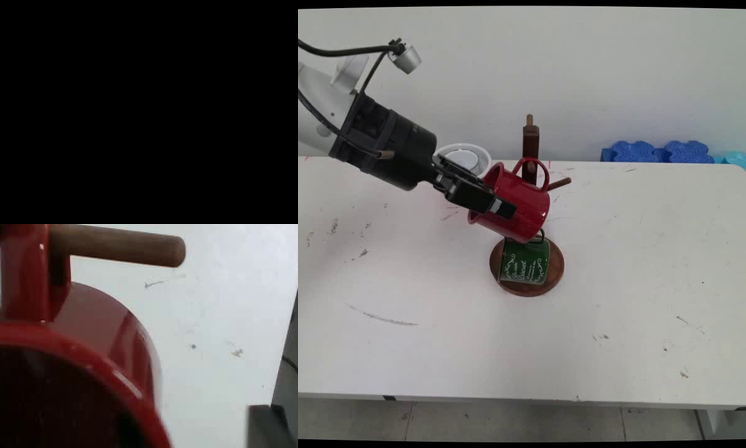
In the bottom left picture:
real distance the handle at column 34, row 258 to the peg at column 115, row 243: 1.0 inches
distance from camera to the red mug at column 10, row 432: 9.7 inches
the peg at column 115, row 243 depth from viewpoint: 7.6 inches
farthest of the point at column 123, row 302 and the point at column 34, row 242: the point at column 123, row 302
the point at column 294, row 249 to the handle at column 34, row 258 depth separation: 20.9 inches
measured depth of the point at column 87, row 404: 9.7 inches
